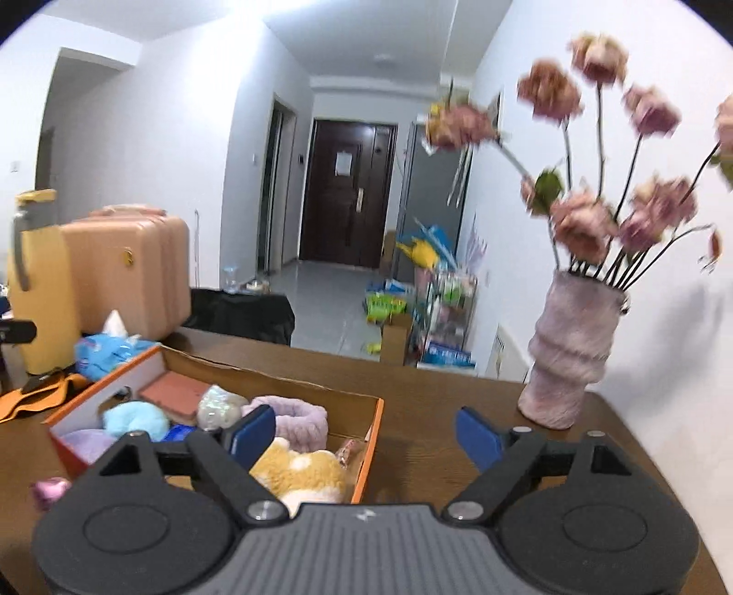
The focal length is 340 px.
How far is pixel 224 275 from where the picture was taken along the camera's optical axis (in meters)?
2.807

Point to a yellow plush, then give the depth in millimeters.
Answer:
(302, 471), 284 millimeters

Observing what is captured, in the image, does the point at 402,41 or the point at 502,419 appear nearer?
the point at 502,419

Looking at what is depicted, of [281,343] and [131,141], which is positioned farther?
[131,141]

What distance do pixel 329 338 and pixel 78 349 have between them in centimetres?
214.3

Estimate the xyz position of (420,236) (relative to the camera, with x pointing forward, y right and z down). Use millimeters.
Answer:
(2793, 450, -801)

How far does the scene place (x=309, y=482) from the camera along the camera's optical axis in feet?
0.907

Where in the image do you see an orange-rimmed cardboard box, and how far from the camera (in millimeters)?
[368, 453], 299 millimeters

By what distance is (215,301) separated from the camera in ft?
3.914

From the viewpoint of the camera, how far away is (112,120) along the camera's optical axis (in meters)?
2.188

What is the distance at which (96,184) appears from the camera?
2.430 meters

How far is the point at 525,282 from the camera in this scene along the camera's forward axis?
3.963 feet

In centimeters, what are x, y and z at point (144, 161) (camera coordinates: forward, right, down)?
(234.3, -204.8, -155.3)

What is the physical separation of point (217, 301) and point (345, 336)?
147.7 cm

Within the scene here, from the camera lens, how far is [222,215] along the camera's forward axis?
2539 millimetres

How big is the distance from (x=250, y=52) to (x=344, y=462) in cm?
321.0

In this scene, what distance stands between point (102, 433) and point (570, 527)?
0.406 metres

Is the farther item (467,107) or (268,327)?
(268,327)

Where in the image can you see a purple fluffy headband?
(297, 416)

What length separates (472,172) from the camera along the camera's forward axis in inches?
98.81
